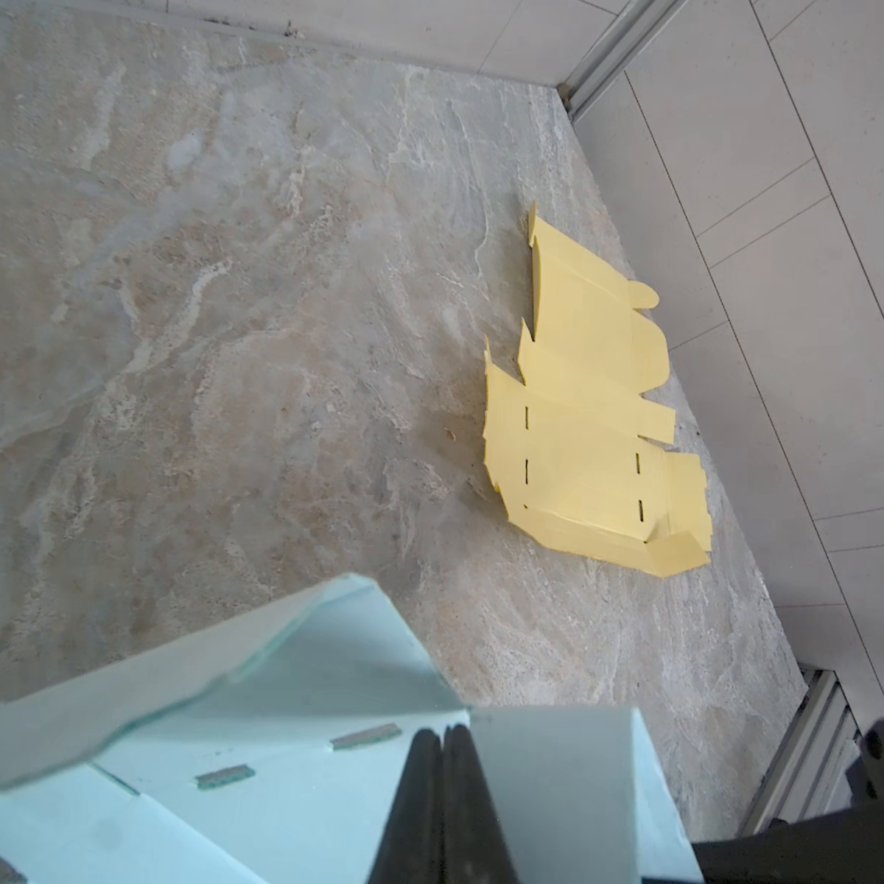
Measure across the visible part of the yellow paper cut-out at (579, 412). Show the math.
Actual span ≈ 30.4 cm
Edges: (528, 224), (621, 564)
Apparent span = √((621 − 528)² + (564 − 224)²) = 352 px
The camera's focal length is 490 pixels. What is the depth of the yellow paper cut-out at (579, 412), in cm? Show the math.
Distance from the camera = focal length × actual span ÷ apparent span = 490 × 30.4 ÷ 352 = 42.3 cm
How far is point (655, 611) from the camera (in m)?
0.45
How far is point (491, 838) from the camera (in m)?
0.07
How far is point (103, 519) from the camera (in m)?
0.24
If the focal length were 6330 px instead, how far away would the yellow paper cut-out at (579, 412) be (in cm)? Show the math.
Distance from the camera = focal length × actual span ÷ apparent span = 6330 × 30.4 ÷ 352 = 546.7 cm
